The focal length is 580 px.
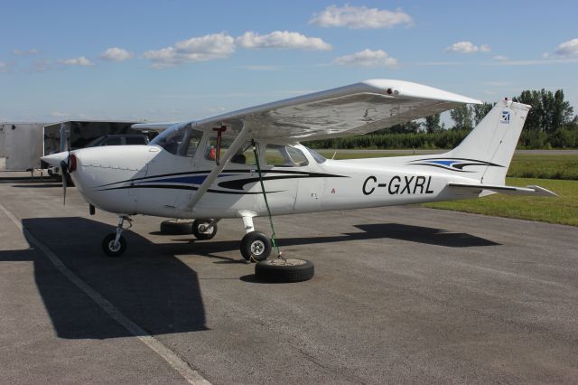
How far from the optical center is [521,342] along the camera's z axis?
511 cm

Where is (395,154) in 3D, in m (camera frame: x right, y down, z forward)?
(8.70, -3.07, 47.53)

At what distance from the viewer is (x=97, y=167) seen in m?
8.46

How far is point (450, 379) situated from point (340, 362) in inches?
33.0

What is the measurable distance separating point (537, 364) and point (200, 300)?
352 centimetres

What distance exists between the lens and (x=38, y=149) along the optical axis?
1106 inches

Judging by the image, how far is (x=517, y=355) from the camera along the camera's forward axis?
188 inches

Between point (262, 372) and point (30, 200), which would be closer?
point (262, 372)

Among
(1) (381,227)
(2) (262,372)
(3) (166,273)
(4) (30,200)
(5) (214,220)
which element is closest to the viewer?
(2) (262,372)

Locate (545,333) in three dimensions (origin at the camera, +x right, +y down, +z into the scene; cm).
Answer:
(239, 131, 538)

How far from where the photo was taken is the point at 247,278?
756cm

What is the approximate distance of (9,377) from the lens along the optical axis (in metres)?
4.23

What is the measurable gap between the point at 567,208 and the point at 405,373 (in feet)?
43.0

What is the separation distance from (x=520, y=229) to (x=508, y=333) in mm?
7510

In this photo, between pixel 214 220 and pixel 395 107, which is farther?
pixel 214 220

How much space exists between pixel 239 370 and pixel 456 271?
4.61m

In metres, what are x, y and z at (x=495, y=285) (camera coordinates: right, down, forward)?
(2.60, 1.17, 7.30)

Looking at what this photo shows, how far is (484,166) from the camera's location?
11398mm

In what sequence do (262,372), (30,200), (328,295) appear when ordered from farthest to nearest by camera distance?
(30,200), (328,295), (262,372)

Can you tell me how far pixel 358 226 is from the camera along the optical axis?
12.7 meters

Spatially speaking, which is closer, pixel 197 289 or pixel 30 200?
pixel 197 289

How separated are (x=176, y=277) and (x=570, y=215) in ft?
34.9

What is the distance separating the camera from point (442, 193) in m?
11.0
